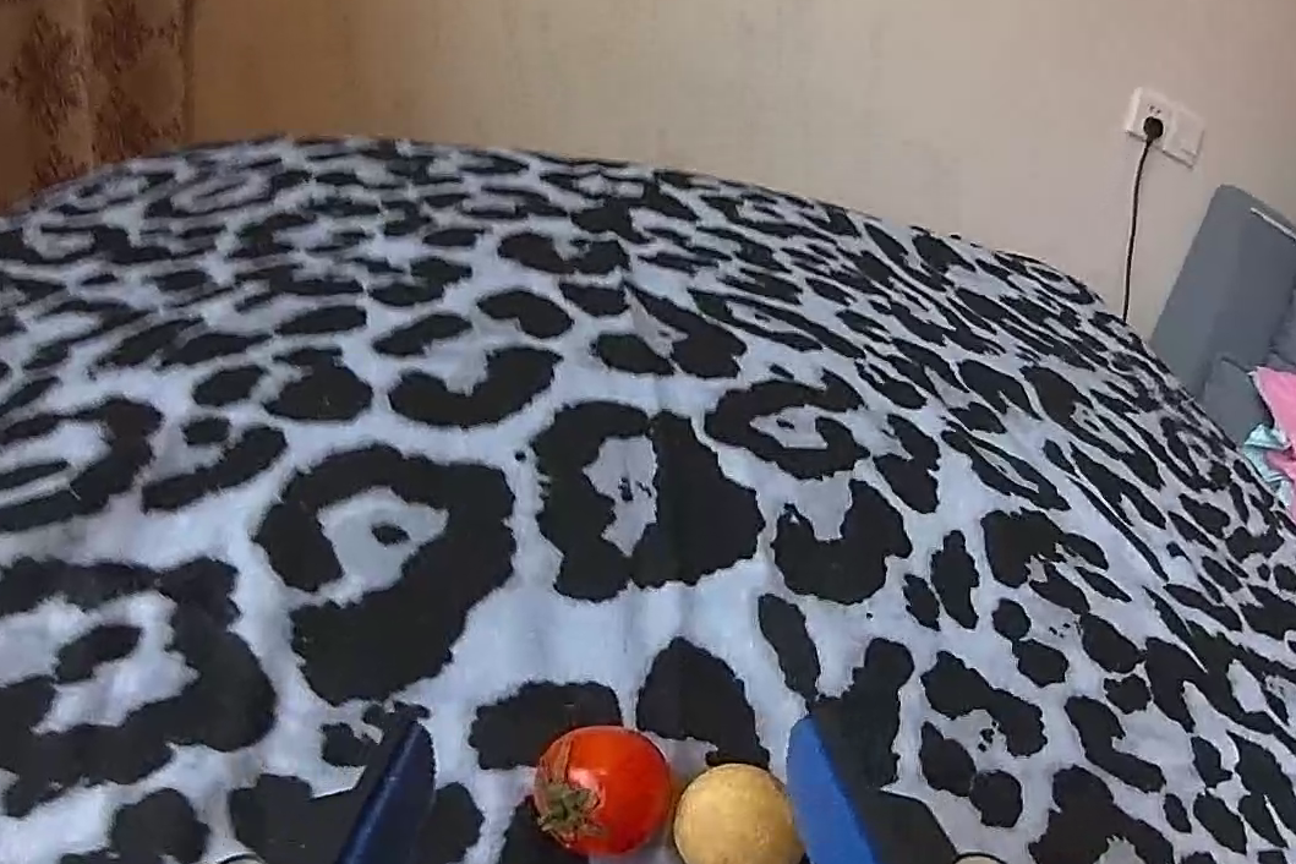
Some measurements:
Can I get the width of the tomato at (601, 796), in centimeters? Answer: around 2.7 cm
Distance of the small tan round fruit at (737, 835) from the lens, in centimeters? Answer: around 13.7 cm
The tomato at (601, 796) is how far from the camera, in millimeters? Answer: around 136 mm
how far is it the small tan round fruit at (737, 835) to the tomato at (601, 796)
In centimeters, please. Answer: around 2.8 cm
